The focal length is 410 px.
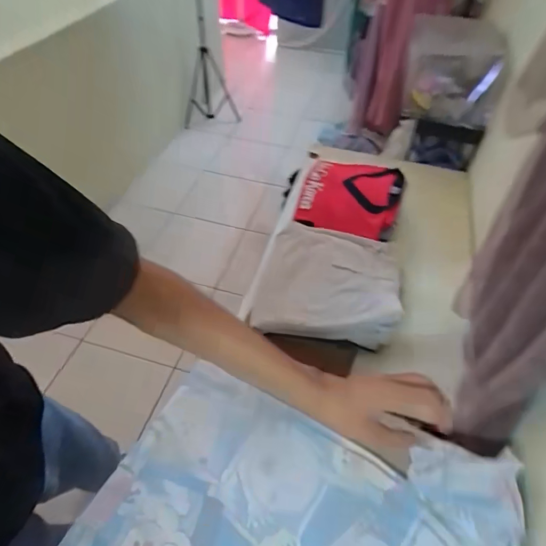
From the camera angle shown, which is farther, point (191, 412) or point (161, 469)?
point (191, 412)

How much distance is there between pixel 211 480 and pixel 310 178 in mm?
748

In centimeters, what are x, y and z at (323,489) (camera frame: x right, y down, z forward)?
(6.6, 28.1, 53.9)

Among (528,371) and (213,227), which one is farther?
(213,227)

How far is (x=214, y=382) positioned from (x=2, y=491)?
0.935 ft

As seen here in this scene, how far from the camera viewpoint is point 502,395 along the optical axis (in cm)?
57.1

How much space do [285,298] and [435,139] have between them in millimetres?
822

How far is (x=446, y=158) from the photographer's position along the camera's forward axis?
1327 mm

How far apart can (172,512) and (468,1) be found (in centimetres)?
190.2

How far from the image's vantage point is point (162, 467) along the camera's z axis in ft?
1.800

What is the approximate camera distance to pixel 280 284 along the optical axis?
0.849 metres

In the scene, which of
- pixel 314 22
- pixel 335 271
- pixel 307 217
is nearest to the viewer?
pixel 335 271

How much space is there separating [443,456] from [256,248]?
167.3cm

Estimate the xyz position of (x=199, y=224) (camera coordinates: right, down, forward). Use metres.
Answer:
(-0.405, -0.267, 2.222)

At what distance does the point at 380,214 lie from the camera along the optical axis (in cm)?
92.7

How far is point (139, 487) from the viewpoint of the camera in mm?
535

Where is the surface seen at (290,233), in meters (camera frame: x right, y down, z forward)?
(0.041, -0.094, 0.944)

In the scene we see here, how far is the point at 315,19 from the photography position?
2.025 metres

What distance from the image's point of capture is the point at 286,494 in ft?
1.763

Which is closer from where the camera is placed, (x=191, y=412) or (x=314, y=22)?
(x=191, y=412)

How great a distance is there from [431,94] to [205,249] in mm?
1428

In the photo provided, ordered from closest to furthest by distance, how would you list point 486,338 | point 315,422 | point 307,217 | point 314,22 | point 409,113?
point 315,422, point 486,338, point 307,217, point 409,113, point 314,22

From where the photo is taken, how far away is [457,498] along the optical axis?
0.521 metres
